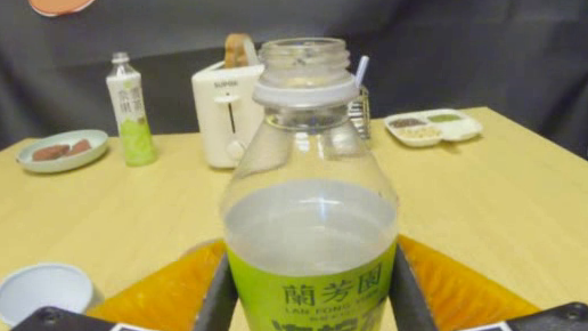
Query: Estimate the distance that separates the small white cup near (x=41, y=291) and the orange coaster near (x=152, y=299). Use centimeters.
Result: around 13.5 centimeters
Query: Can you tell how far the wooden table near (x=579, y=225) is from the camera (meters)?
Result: around 0.302 meters
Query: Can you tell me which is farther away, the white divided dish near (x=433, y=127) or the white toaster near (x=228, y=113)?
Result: the white divided dish
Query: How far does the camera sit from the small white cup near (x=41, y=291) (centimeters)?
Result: around 17.2 centimeters
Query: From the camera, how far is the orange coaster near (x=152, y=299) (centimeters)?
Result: around 10.6 centimeters
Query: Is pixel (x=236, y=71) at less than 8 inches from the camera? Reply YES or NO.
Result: NO
